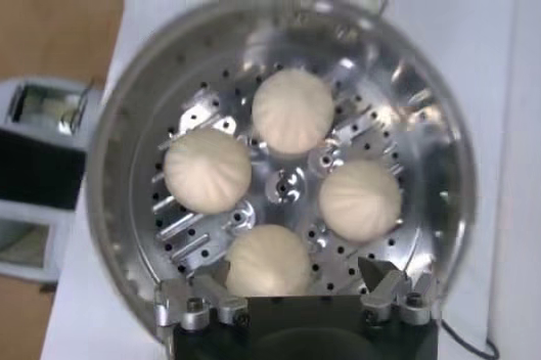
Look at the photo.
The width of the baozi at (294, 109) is 7.3 cm.
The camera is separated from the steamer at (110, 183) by 26.6 cm.
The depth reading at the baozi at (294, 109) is 28.7 cm.
